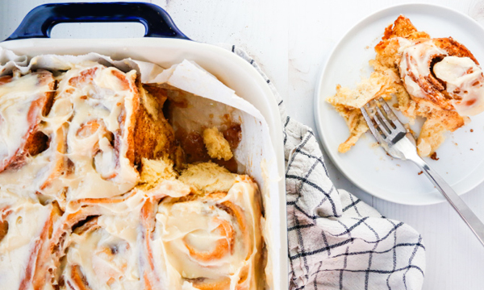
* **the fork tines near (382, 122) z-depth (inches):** 18.1
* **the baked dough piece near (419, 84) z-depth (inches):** 17.6
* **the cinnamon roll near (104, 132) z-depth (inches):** 14.5
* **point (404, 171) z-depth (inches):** 18.5
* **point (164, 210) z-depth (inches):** 14.6
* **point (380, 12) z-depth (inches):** 18.4
